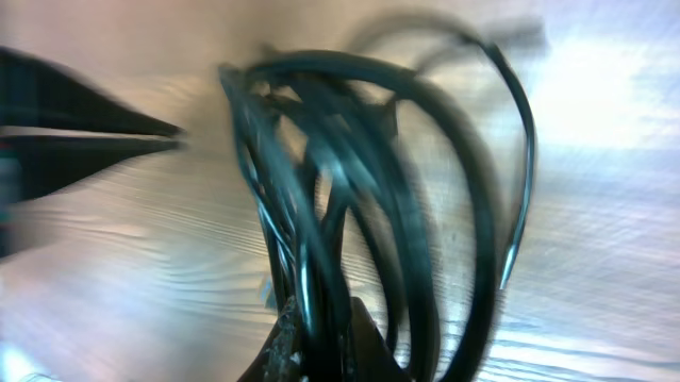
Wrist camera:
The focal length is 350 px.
### Distance, the surface at x=37, y=51 to the surface at x=265, y=40?
Around 0.409 m.

### Looking at this photo, what's the depth of the surface at x=553, y=338?
Around 0.204 m.

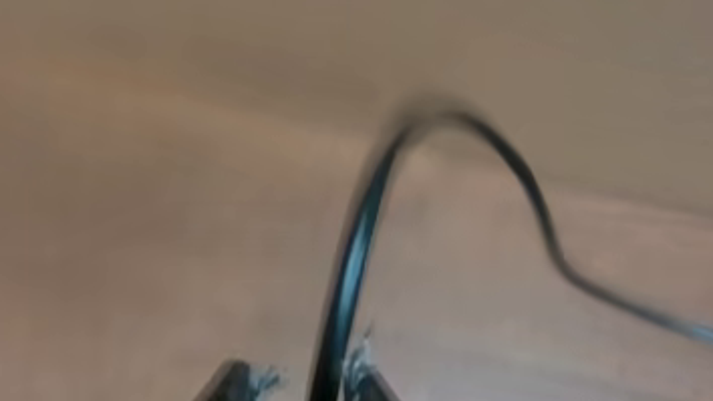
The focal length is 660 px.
### Distance, the surface at x=464, y=75 to the surface at x=508, y=305?
Around 0.169 m.

### Looking at this photo, what's the depth of the surface at x=508, y=305?
Around 0.478 m.

